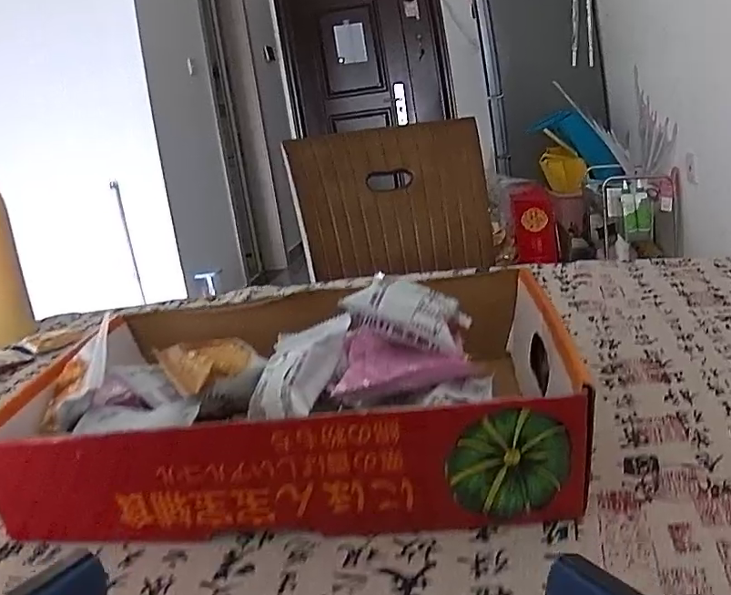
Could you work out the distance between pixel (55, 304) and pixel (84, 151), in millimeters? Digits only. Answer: 772
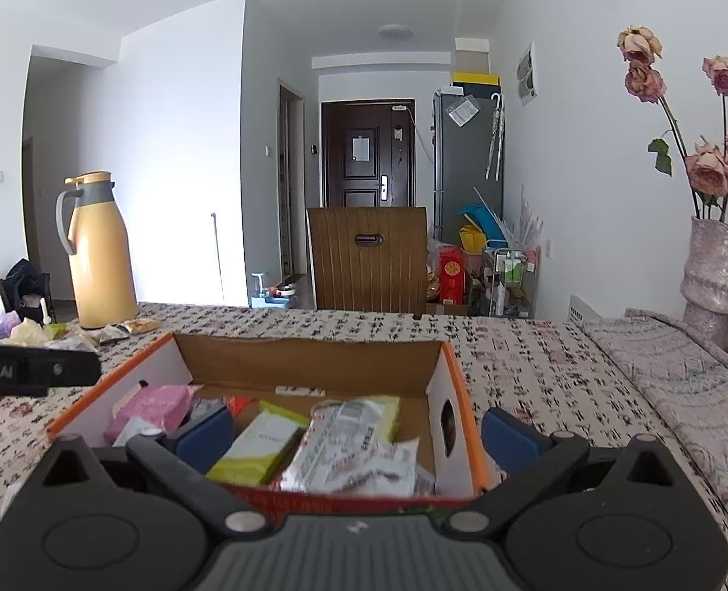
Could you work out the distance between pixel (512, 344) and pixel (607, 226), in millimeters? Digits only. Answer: 871
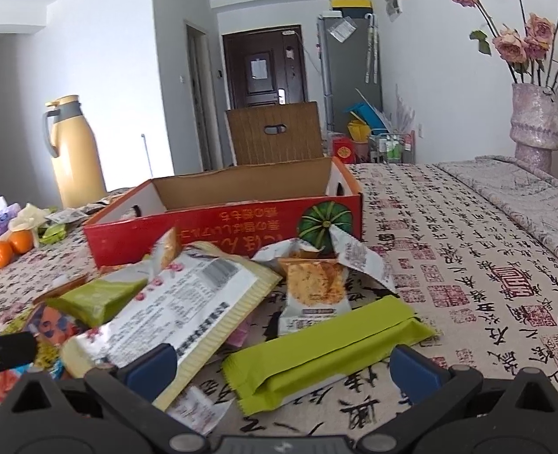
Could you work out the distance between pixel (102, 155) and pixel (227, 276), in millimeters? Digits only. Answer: 3179
